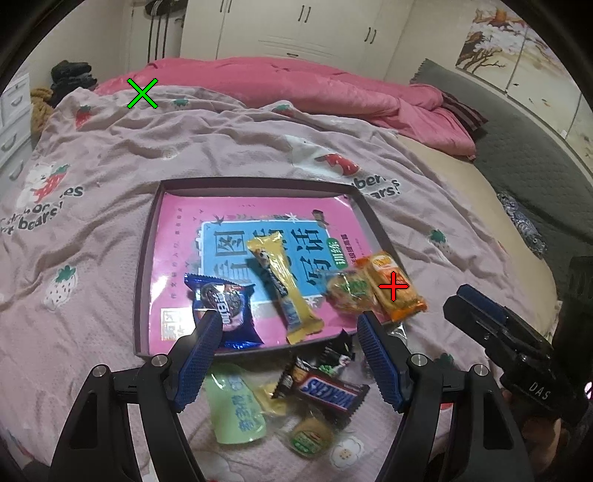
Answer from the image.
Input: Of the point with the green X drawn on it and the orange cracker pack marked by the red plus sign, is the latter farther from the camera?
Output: Nope.
